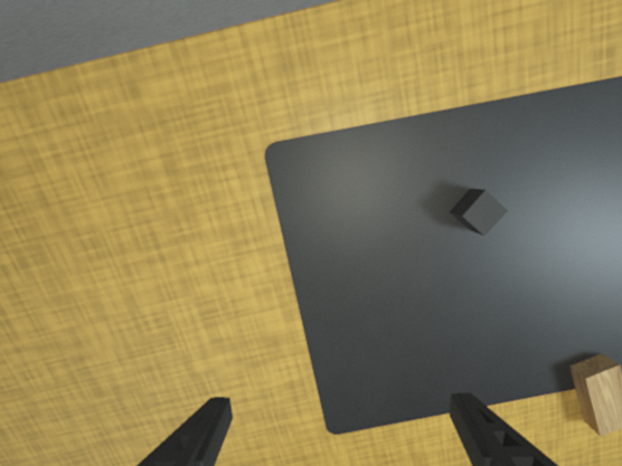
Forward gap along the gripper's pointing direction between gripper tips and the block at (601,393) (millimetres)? ~207 millimetres
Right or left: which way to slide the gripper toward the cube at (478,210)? right
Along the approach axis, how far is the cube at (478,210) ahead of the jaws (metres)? ~0.194 metres
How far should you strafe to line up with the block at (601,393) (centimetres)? 29.1 centimetres right
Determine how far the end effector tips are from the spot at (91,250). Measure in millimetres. ~304 millimetres
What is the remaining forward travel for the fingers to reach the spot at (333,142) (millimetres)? ~216 millimetres
